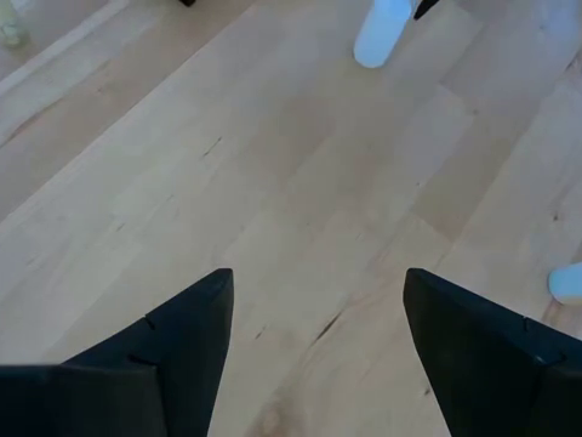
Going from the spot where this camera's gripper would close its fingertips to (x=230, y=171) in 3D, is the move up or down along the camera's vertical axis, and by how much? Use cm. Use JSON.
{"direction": "up", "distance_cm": 5.9}

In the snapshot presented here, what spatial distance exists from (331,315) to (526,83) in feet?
1.024

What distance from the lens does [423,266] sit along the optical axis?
0.325 m

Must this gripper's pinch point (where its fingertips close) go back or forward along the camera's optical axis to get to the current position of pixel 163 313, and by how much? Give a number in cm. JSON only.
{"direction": "back", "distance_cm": 3.3}

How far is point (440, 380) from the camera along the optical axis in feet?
0.276

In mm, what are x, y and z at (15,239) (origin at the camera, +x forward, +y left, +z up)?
(283, 204, -16)

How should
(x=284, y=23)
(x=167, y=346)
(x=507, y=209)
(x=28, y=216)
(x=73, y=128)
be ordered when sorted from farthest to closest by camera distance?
(x=284, y=23)
(x=507, y=209)
(x=73, y=128)
(x=28, y=216)
(x=167, y=346)

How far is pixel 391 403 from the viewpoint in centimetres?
28.9

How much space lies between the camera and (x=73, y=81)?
327mm

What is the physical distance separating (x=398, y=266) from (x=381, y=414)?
11.2cm

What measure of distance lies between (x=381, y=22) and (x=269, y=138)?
0.135 meters

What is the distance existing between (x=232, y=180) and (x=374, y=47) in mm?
177

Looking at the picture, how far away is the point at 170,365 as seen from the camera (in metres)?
0.063

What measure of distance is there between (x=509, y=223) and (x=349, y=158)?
0.153 meters

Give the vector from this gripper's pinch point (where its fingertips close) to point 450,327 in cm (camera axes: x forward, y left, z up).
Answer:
(-3.0, -2.5, -0.2)

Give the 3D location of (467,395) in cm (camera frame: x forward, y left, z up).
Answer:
(7.3, -3.3, -3.3)

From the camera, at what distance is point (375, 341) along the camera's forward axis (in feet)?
0.986

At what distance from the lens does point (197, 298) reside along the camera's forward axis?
8.4 cm

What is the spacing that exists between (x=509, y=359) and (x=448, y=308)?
0.062ft

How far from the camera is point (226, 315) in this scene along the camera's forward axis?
9.6 cm

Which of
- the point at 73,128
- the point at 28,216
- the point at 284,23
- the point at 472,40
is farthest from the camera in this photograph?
the point at 472,40

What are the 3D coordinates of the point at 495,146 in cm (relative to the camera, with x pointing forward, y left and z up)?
(37.1, -19.1, 6.8)

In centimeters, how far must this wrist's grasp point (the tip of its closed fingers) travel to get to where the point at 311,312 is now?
19.8

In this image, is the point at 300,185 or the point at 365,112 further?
the point at 365,112

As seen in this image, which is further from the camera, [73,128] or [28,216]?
[73,128]

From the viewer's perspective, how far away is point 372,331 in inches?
11.92

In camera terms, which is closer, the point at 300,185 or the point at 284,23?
the point at 300,185
